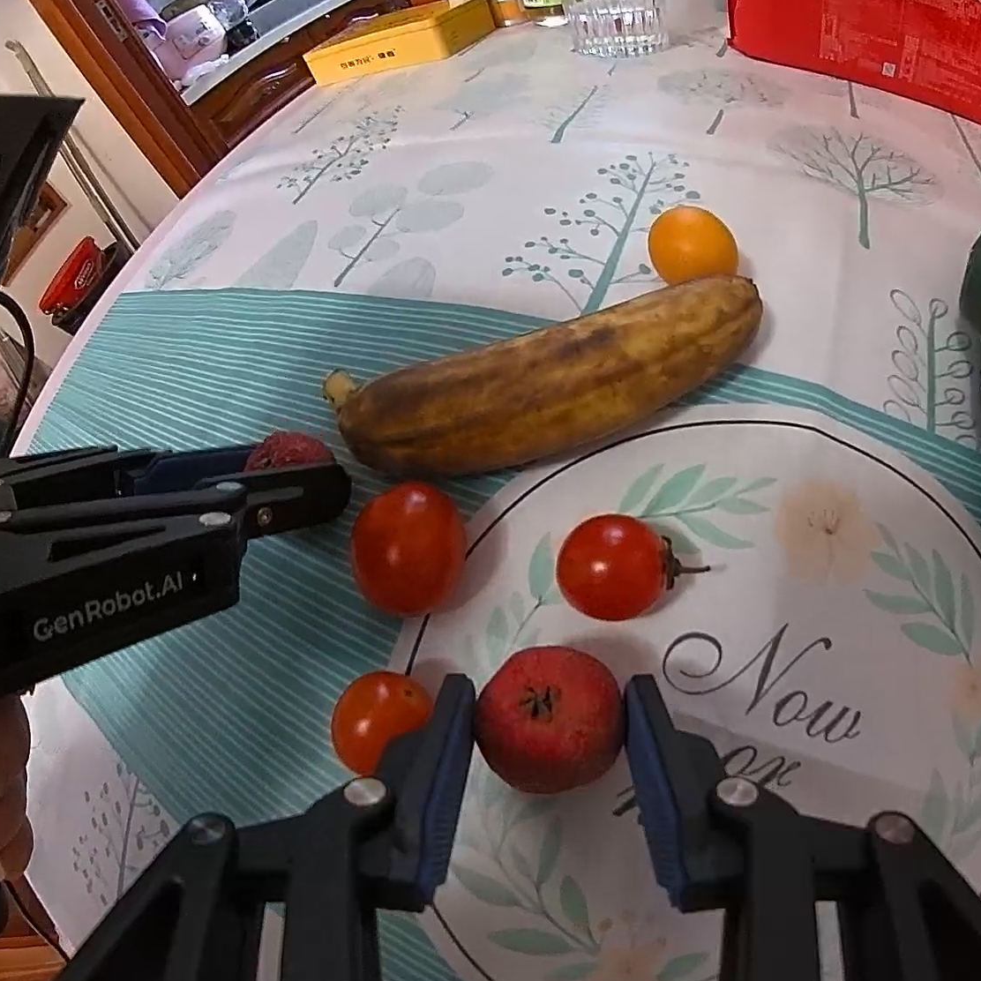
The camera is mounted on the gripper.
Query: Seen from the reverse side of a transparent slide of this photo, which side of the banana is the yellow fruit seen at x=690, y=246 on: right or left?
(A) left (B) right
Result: (A) left
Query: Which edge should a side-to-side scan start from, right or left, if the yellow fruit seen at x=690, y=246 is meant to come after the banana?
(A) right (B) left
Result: (B) left
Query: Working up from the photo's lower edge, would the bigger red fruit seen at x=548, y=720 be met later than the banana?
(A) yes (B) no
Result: (B) no
